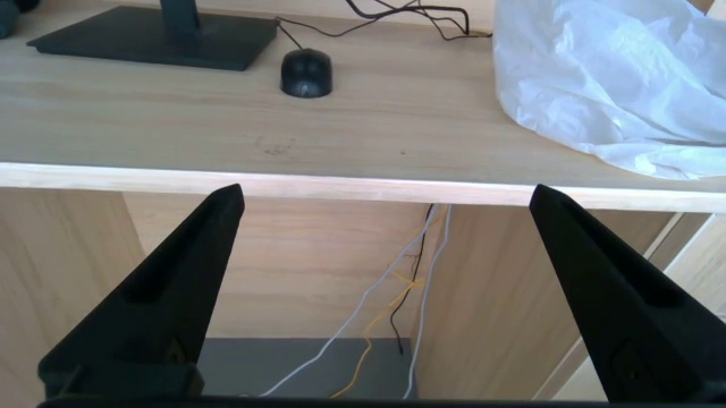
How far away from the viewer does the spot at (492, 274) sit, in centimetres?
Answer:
About 62.1 centimetres
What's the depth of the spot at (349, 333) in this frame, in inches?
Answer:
About 43.0 inches
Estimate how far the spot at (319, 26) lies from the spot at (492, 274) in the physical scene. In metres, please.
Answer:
About 0.480 metres
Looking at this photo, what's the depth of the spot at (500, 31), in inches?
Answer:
About 14.4 inches
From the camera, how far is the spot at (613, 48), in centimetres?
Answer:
About 27.4 centimetres
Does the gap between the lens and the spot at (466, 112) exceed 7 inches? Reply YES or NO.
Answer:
YES
